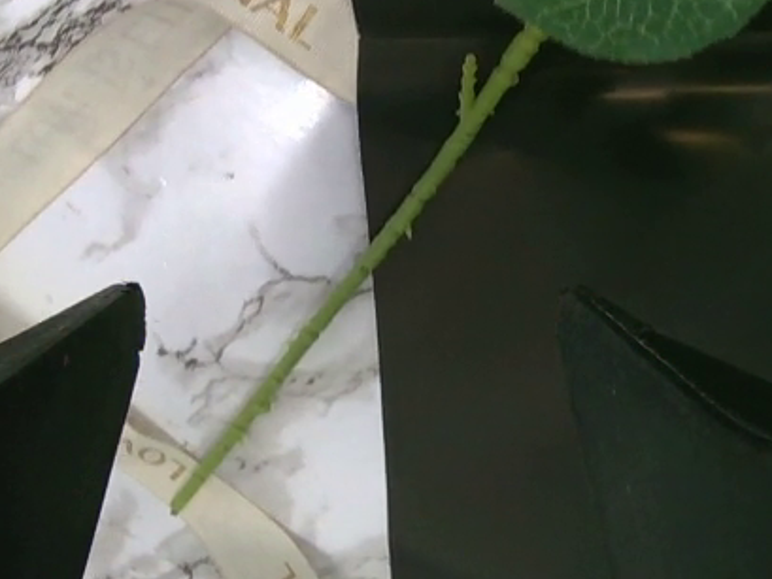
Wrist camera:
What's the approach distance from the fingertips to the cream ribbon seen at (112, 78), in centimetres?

Approximately 7.8 cm

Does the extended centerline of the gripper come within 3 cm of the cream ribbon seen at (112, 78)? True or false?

False

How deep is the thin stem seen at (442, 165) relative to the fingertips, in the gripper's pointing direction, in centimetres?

Approximately 4.9 cm

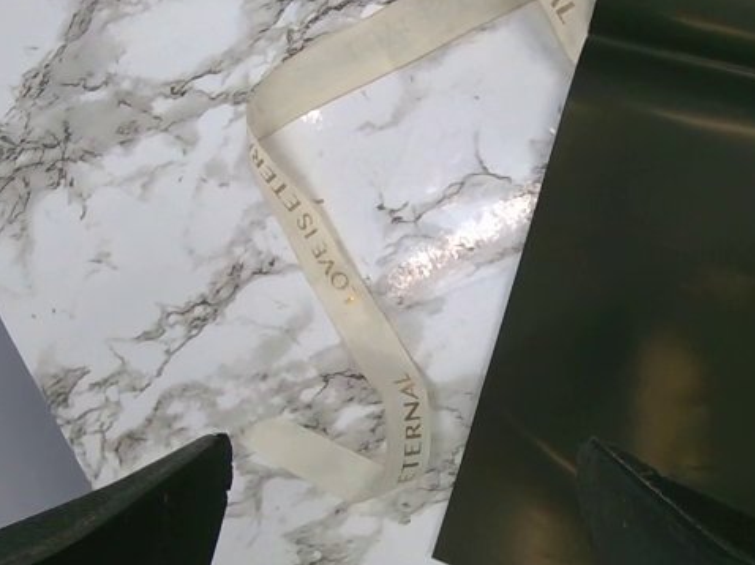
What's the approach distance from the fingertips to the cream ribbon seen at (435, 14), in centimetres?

Approximately 22.1 cm

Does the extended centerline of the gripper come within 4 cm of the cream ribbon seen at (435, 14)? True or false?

True

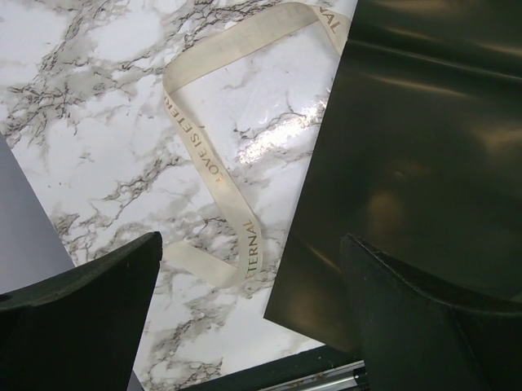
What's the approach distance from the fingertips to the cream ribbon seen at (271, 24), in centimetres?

Approximately 20.1 cm

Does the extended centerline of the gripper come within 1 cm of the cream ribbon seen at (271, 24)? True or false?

False

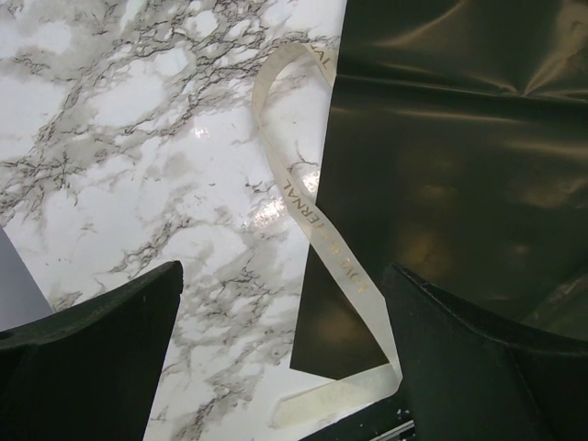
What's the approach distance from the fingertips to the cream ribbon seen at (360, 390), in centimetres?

Approximately 0.8 cm

